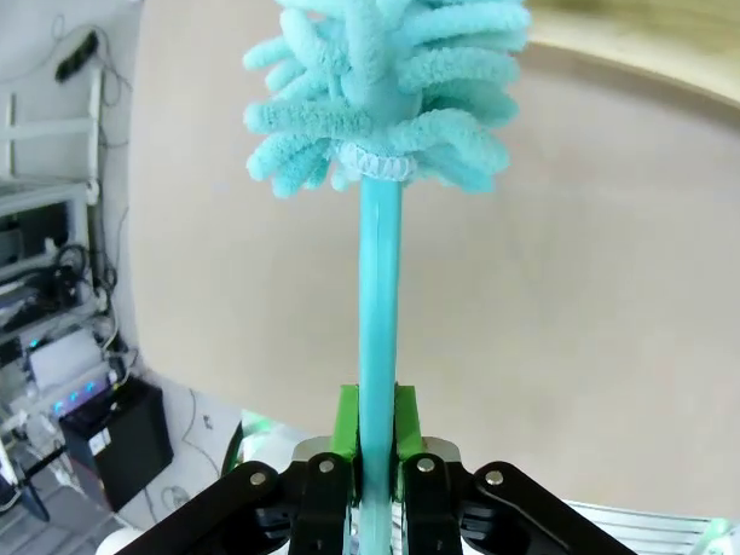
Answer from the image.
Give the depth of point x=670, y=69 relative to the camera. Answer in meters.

Measured from the camera, point x=670, y=69 is 0.149 m away.

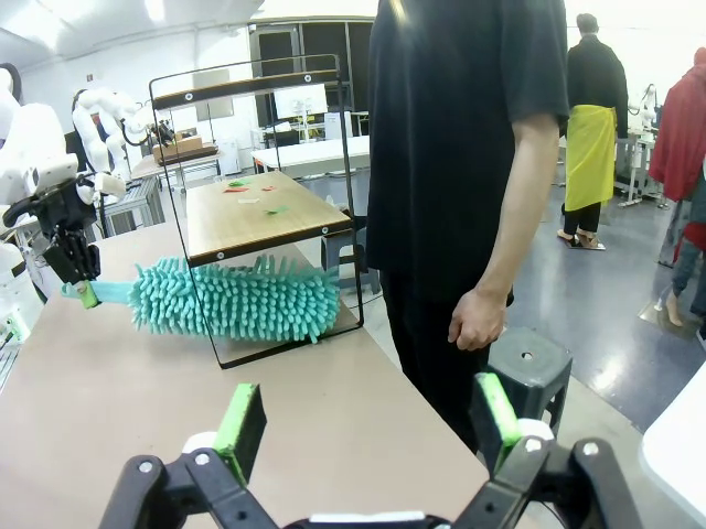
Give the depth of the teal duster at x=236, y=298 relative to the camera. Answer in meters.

Measured from the camera, the teal duster at x=236, y=298 is 0.505 m away.

